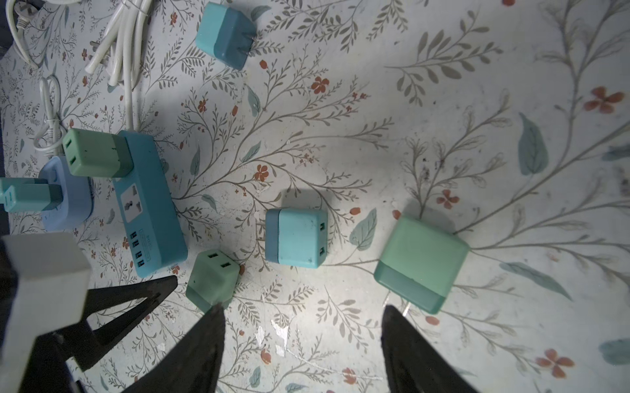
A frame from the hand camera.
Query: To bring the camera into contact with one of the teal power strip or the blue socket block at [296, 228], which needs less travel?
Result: The blue socket block
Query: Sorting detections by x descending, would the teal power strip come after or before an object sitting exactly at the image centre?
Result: After
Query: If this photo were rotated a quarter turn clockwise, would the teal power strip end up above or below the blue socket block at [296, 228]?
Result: Above
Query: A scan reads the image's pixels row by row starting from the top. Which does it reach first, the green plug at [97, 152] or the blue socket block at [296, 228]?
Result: The green plug
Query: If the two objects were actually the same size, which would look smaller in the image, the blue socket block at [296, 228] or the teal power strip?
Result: The teal power strip
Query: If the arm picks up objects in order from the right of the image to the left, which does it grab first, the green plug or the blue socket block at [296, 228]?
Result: The blue socket block
